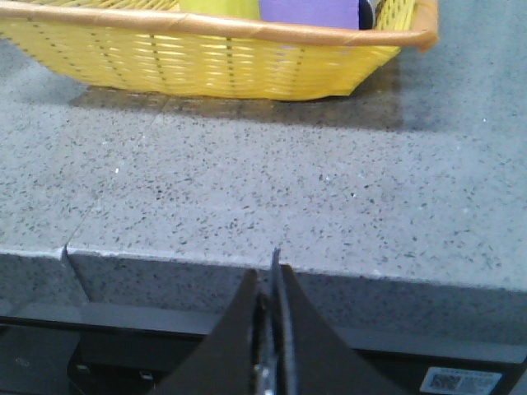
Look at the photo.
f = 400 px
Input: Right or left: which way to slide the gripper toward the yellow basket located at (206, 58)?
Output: left
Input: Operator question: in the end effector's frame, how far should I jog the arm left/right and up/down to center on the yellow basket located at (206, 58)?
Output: 0.037 m to the left, then 0.058 m up
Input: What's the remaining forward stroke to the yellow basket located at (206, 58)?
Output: about 0.154 m
